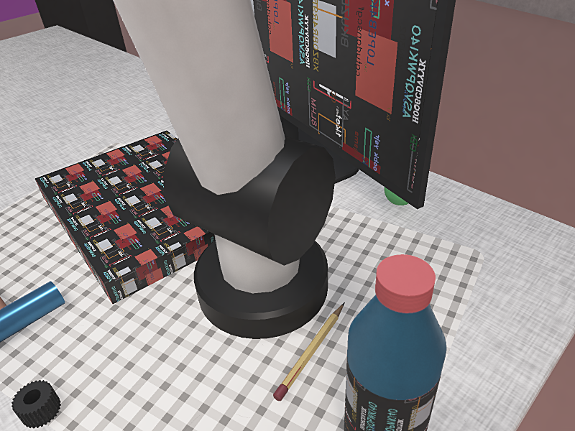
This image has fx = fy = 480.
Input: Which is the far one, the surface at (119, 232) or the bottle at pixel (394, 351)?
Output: the surface at (119, 232)
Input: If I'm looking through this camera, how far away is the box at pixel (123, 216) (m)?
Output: 0.545 metres
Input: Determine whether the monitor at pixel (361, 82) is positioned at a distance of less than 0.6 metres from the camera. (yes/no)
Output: yes
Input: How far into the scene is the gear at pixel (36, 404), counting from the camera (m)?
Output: 0.376 metres
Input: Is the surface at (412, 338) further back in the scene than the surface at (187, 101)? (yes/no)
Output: no
